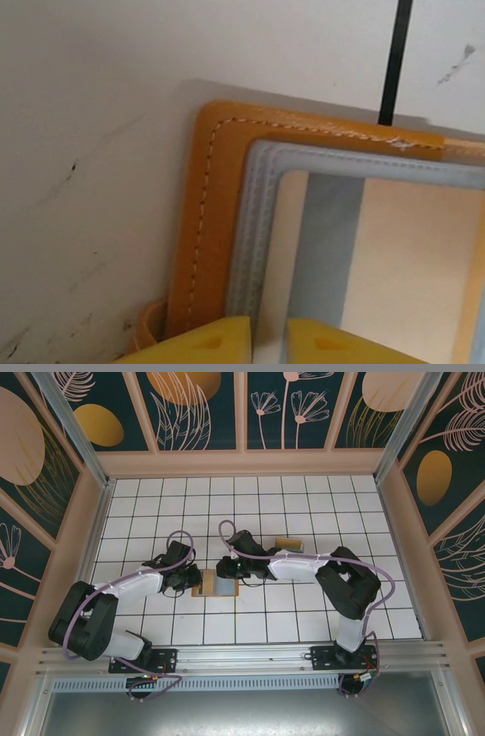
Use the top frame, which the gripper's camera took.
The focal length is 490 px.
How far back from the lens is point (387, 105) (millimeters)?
108 millimeters from the camera.
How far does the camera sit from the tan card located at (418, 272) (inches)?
4.3 inches.
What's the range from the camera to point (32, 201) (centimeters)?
About 8.9 centimeters from the camera.
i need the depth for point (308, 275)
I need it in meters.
Looks like 0.100 meters.
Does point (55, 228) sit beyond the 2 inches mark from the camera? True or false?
True
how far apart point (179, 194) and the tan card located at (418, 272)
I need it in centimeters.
They're about 5.7 centimeters apart.
